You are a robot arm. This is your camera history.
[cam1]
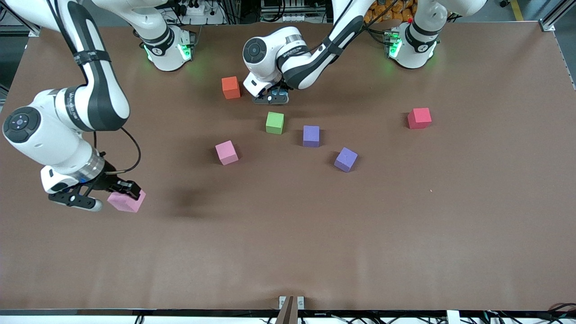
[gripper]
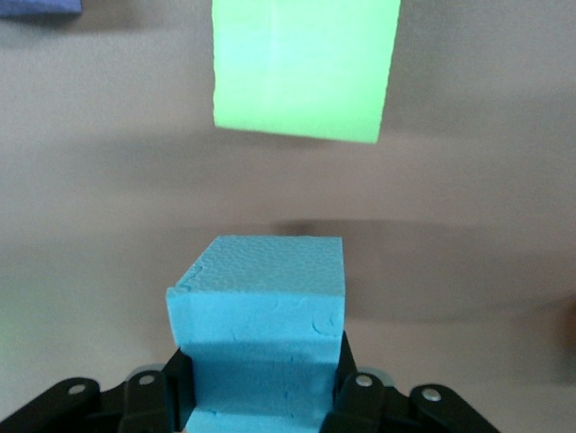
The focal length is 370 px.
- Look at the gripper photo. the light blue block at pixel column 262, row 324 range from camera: 12 cm
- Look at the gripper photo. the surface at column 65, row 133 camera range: 20 cm
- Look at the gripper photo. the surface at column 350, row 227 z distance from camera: 20 cm
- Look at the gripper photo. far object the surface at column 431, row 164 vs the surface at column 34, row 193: The surface at column 34, row 193
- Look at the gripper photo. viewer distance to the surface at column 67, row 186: 22 cm
